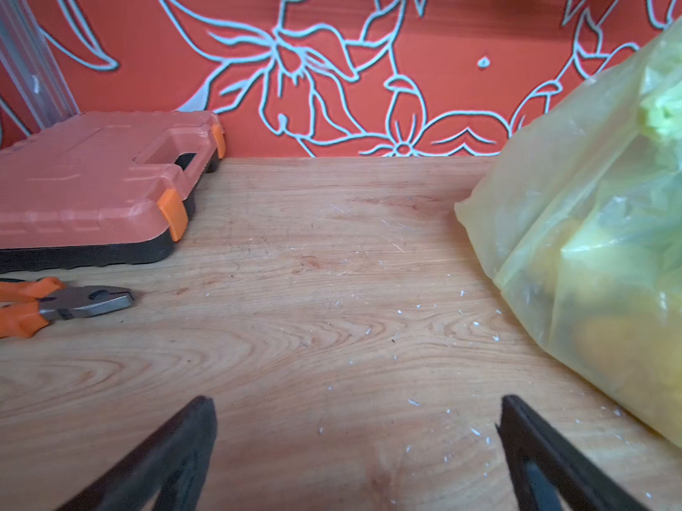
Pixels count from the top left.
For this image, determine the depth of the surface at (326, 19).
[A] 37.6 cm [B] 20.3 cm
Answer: A
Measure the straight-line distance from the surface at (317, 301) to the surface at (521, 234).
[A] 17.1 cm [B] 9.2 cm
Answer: A
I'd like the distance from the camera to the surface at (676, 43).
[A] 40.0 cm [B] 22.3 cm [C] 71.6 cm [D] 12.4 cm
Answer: D
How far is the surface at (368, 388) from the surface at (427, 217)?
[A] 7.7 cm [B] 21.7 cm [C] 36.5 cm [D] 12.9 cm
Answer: B
